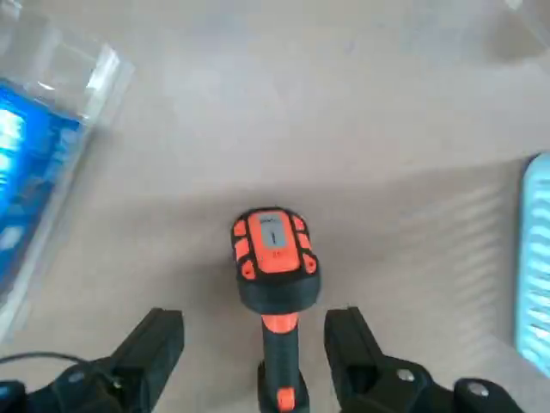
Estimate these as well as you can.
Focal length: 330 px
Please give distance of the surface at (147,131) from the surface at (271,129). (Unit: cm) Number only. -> 11.4
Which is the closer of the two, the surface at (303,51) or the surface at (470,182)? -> surface at (303,51)
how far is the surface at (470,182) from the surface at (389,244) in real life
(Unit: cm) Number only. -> 11.3
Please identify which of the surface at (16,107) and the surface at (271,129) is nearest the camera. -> surface at (16,107)
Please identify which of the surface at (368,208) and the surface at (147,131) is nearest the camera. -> surface at (147,131)
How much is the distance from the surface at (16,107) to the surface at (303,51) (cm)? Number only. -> 23.1
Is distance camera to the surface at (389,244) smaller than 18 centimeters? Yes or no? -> No.
